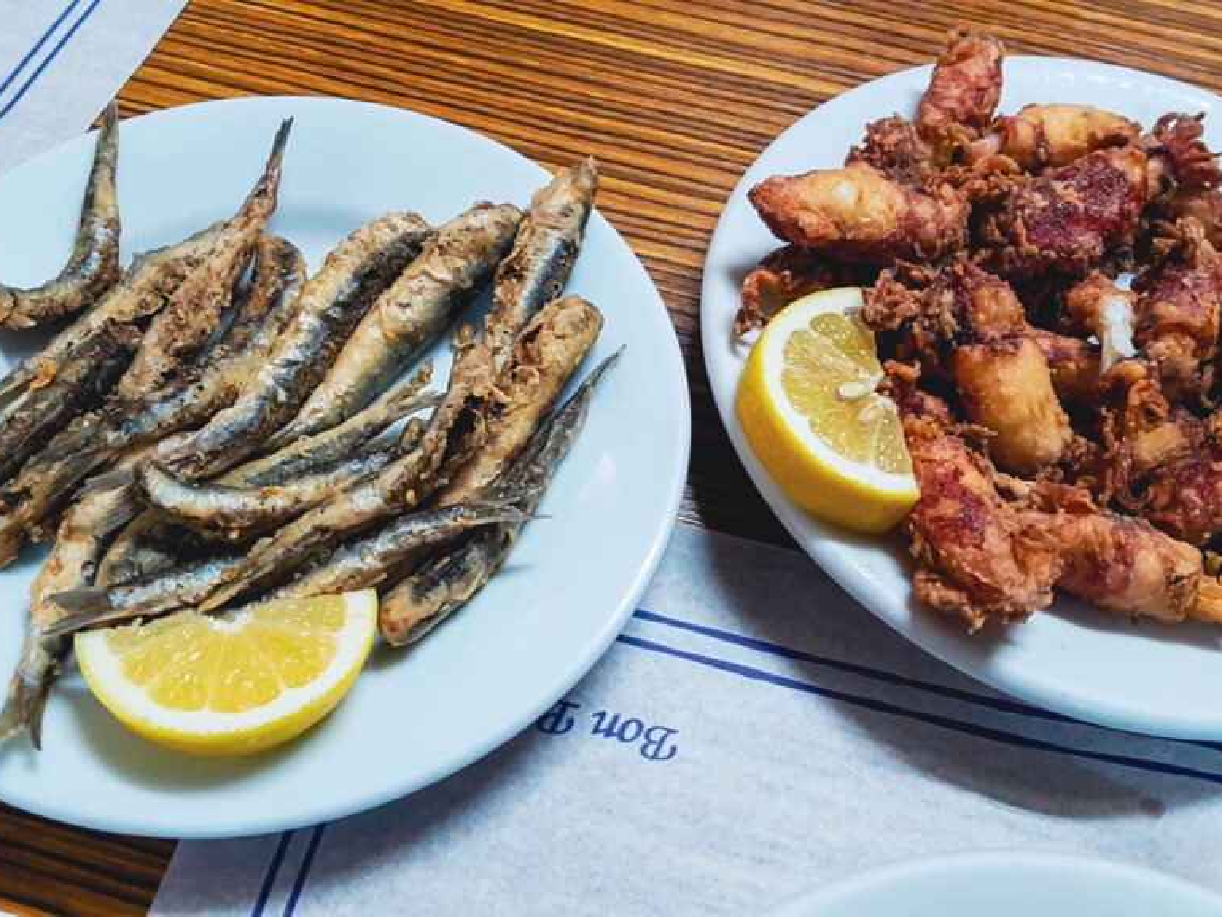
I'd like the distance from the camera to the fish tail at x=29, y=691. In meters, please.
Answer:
0.295 meters
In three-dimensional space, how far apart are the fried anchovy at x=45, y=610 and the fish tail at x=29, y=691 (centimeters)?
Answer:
2.0 centimeters
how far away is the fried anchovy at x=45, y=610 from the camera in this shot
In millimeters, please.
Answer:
307 millimeters
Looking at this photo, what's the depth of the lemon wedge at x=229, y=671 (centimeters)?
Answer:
29.4 centimeters
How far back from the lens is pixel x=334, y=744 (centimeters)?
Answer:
29.7 centimeters
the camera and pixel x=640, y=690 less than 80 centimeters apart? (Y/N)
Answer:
Y
